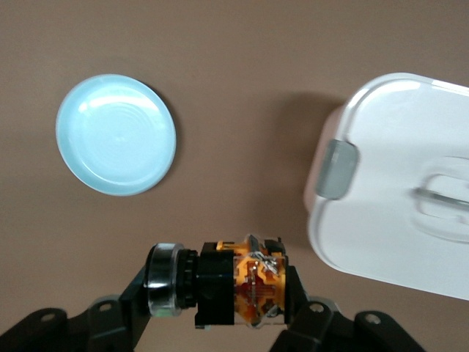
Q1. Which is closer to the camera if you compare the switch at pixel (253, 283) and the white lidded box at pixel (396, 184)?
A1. switch

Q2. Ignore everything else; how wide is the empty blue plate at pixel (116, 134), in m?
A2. 0.189

